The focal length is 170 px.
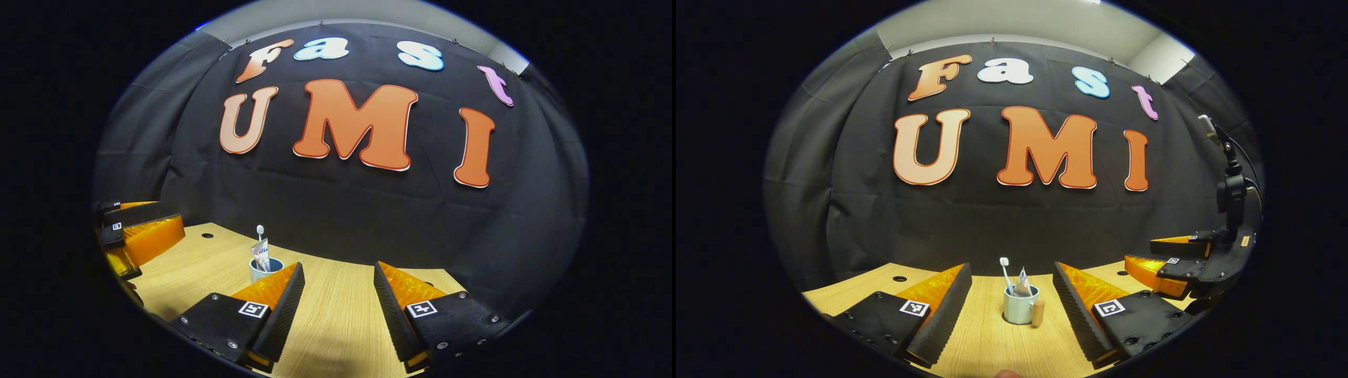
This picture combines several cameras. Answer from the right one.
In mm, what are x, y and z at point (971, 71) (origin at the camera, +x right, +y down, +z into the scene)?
(-178, -621, 554)

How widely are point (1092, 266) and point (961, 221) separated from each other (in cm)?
62.1

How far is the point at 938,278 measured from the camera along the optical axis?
10.6cm

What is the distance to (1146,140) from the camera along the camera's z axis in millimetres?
599

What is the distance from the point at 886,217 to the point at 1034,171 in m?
0.607

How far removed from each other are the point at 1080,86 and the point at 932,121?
0.662 m

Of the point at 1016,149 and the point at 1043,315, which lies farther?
the point at 1016,149

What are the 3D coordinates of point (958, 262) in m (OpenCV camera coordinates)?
(-0.202, 0.302, 0.574)

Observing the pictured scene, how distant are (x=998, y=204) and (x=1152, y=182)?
75.0 centimetres

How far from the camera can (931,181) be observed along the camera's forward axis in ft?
1.736

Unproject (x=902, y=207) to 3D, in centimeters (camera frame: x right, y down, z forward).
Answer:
(-40.7, 6.0, 53.3)

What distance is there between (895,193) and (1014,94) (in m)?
0.630

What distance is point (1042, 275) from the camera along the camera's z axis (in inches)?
24.49

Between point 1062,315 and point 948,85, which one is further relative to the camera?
point 948,85

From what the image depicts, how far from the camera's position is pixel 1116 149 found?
590 mm

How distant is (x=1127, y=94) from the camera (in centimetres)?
58.5

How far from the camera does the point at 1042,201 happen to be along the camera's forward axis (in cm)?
57.6

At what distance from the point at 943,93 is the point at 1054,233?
788 millimetres

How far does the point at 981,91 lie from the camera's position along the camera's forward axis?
55.0 cm

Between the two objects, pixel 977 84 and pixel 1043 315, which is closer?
pixel 1043 315

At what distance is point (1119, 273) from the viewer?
1.866ft
